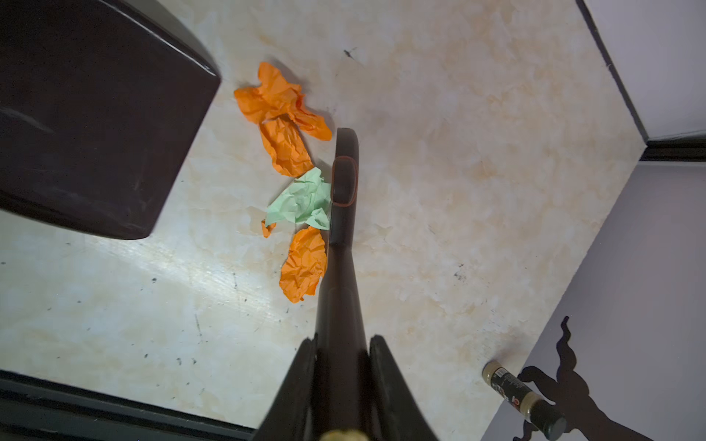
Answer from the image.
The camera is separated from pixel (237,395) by 29 cm.
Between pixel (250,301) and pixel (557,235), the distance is 52 cm.
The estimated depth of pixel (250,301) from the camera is 28 cm.
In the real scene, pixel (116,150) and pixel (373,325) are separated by 34 cm, point to point.
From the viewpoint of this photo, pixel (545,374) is 50 cm away.
